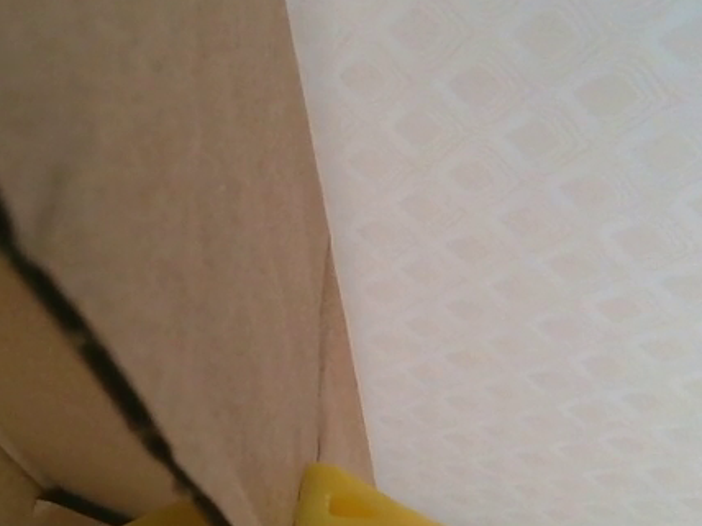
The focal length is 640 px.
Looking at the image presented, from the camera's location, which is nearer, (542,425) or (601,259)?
(601,259)

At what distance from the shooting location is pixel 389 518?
0.08 metres

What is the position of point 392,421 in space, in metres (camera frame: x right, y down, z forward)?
(0.043, 0.168, 0.675)

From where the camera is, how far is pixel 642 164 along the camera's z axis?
1.279 ft

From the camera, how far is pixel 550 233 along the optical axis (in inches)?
17.50

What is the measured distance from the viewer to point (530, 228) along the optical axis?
44.7 cm

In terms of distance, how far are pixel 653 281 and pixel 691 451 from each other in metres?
0.19

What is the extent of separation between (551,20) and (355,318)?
0.30 meters

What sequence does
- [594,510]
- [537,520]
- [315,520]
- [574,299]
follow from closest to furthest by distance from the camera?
[315,520]
[574,299]
[594,510]
[537,520]

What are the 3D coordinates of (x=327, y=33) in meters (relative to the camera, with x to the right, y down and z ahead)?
(-0.015, -0.140, 0.404)

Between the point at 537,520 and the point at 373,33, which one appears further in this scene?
the point at 537,520

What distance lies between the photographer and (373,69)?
0.41m

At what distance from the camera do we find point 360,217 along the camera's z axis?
1.628 ft

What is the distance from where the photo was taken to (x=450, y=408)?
0.62 m

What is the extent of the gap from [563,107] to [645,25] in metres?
0.06

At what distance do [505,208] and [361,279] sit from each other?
14.4 centimetres

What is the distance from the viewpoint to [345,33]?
15.74 inches

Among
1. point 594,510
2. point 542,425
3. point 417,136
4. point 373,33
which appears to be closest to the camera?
point 373,33

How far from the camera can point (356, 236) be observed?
51.1cm

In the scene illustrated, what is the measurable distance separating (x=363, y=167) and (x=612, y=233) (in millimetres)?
168

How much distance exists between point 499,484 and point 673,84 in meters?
0.46

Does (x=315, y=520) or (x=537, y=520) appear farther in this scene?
(x=537, y=520)

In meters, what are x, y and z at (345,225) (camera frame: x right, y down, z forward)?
(-0.005, -0.029, 0.507)
